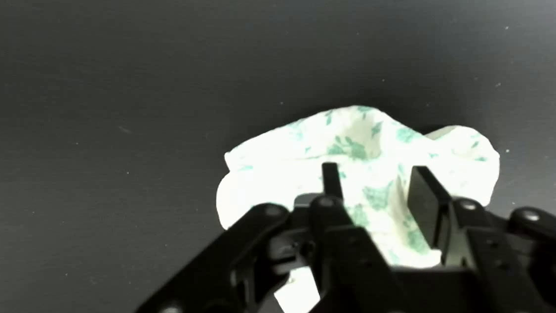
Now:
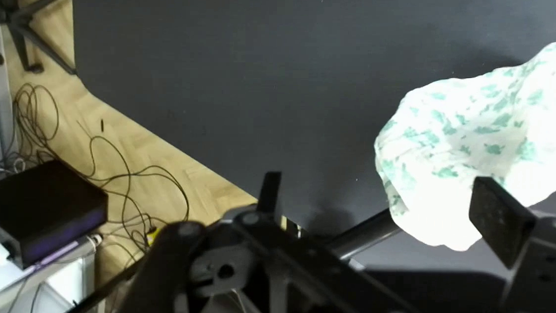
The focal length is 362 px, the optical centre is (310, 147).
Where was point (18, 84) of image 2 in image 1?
out of view
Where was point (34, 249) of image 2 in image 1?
out of view
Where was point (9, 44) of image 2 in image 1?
out of view
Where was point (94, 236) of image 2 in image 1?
out of view
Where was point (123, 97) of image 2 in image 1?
out of view
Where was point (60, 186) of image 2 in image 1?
out of view
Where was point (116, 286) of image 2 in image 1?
out of view
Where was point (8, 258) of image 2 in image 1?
out of view
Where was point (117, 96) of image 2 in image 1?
out of view
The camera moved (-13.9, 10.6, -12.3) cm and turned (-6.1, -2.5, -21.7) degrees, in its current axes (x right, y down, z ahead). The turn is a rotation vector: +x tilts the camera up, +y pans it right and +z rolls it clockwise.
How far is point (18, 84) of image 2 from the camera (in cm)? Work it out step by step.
In image 1: out of view, so can't triangulate
Estimated depth ≈ 221.8 cm
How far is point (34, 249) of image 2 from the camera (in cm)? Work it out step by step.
In image 1: out of view, so can't triangulate
Estimated depth ≈ 193.6 cm
